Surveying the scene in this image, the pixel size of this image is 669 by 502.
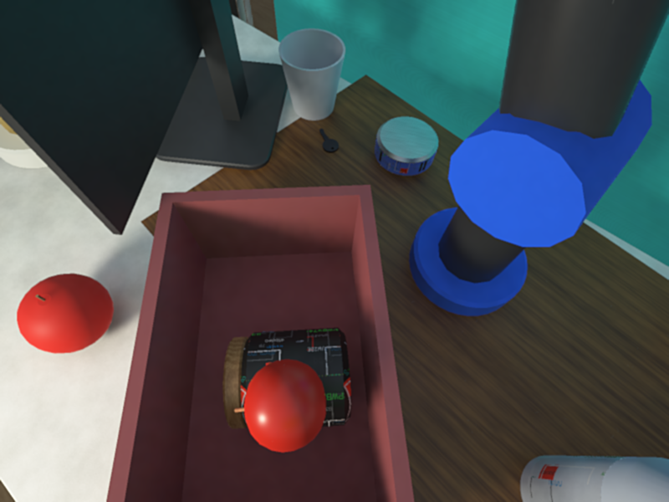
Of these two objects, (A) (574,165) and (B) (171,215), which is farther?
(B) (171,215)

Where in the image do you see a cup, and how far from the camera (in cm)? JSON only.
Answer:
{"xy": [312, 84], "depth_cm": 50.7}

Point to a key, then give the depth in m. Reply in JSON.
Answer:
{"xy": [329, 143], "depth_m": 0.550}

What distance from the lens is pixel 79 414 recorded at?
378 millimetres

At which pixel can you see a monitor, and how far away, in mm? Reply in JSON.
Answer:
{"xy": [130, 90], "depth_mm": 328}

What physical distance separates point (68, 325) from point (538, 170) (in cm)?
41.5

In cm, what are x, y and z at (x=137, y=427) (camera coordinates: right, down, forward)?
(-13.9, 12.5, 26.7)

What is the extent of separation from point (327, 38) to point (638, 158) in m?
0.520

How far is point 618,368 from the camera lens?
41.2 centimetres

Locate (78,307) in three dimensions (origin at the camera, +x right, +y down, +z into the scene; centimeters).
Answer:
(-24.5, 5.4, 36.2)

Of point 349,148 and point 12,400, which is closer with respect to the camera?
point 12,400

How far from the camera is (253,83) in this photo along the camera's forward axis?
59.7cm

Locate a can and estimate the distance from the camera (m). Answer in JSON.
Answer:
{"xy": [405, 145], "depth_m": 0.510}

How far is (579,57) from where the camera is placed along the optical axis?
202 millimetres

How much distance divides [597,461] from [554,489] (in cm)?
4.6

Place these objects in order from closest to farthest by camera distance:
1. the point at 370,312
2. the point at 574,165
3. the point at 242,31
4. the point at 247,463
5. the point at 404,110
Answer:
the point at 574,165 < the point at 370,312 < the point at 247,463 < the point at 404,110 < the point at 242,31

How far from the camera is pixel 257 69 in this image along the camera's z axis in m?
0.613

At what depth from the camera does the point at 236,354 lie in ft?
1.073

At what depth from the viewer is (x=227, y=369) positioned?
0.318 m

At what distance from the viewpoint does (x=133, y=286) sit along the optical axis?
0.443 meters

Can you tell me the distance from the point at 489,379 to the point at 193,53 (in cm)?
49.5
